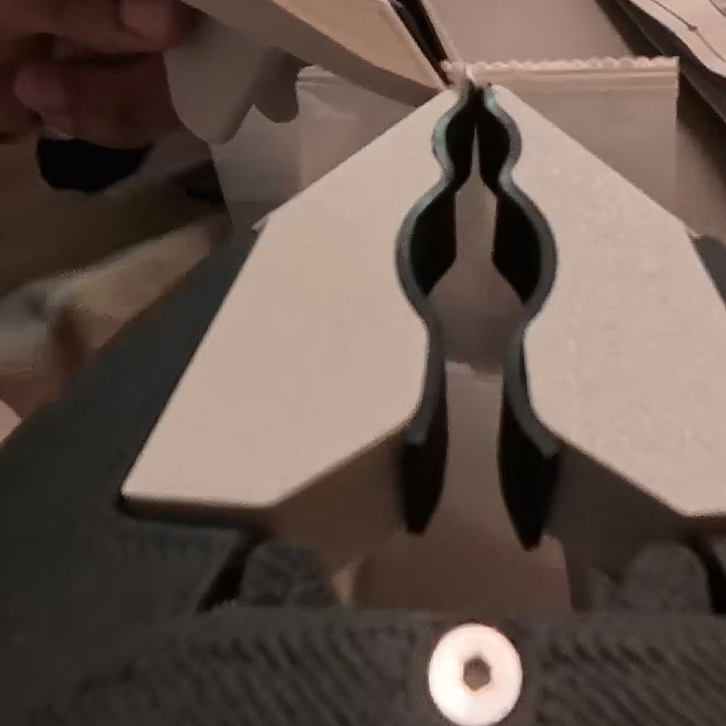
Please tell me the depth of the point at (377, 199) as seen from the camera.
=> 0.099 m
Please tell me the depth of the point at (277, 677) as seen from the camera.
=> 0.059 m
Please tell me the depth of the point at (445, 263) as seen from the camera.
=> 0.108 m
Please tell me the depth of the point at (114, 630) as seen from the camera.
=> 0.067 m
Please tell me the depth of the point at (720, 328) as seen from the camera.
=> 0.078 m
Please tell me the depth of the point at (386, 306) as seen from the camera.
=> 0.086 m
